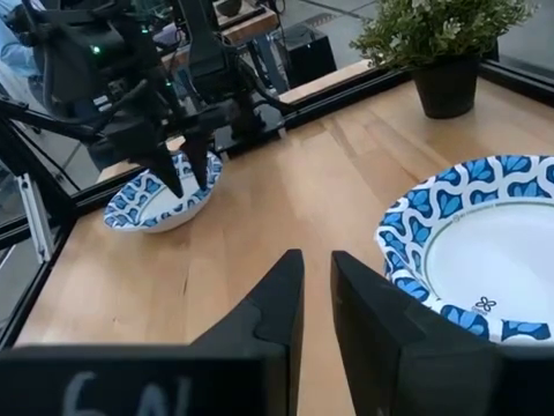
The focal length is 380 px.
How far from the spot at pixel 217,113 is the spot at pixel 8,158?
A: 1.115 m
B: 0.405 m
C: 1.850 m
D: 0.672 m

B: 0.405 m

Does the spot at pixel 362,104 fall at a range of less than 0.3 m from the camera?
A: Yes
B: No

B: No

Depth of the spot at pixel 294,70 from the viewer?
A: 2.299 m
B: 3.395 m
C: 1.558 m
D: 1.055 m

A: 2.299 m

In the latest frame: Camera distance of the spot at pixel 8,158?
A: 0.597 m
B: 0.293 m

A: 0.597 m

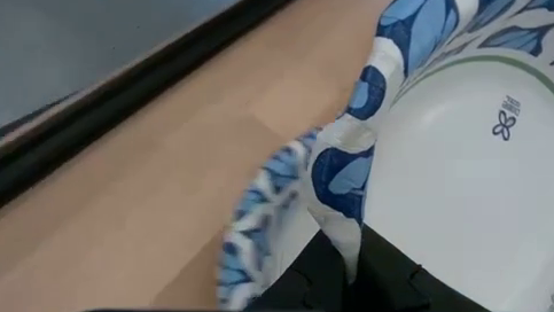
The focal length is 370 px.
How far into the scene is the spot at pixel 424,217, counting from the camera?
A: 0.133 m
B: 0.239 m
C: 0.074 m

A: 0.133 m

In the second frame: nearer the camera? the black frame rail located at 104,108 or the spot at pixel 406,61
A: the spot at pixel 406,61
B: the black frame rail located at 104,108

A: the spot at pixel 406,61

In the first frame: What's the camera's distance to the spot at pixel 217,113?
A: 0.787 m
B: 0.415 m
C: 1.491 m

B: 0.415 m

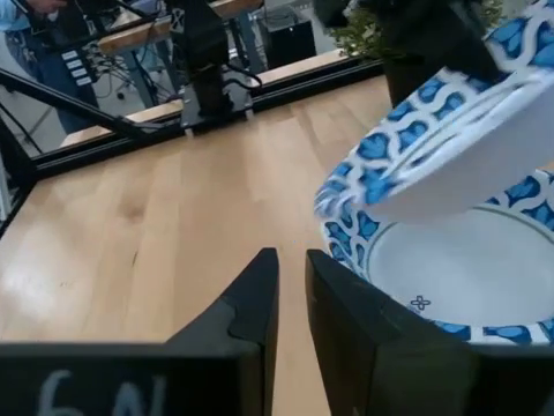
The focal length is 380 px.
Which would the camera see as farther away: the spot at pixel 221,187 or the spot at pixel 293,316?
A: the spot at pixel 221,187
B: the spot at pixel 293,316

A: the spot at pixel 221,187

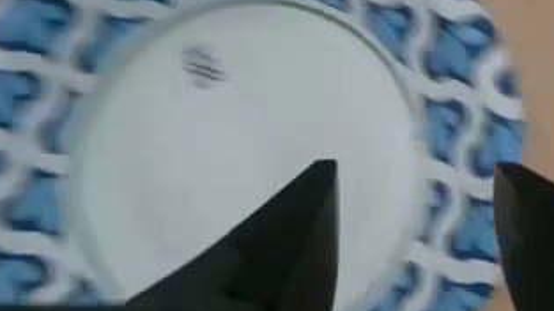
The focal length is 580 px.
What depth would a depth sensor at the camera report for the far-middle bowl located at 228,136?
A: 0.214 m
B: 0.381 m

A: 0.214 m

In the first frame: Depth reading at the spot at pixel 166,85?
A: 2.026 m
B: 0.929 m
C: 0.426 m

C: 0.426 m

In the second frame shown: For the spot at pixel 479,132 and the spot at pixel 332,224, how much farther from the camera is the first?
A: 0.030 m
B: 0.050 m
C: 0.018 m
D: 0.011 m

B: 0.050 m

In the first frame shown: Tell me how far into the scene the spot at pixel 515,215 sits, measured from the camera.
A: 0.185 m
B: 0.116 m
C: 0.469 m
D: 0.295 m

D: 0.295 m

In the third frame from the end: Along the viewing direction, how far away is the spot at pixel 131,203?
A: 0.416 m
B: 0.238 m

B: 0.238 m

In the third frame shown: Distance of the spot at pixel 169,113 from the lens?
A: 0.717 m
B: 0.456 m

A: 0.717 m

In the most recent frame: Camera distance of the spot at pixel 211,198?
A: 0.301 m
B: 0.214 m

B: 0.214 m

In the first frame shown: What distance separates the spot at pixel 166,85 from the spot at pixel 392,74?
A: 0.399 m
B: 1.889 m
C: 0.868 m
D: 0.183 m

A: 0.399 m

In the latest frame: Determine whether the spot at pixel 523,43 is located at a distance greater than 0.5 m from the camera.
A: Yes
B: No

B: No

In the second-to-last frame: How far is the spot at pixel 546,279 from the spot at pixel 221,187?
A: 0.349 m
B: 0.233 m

A: 0.349 m

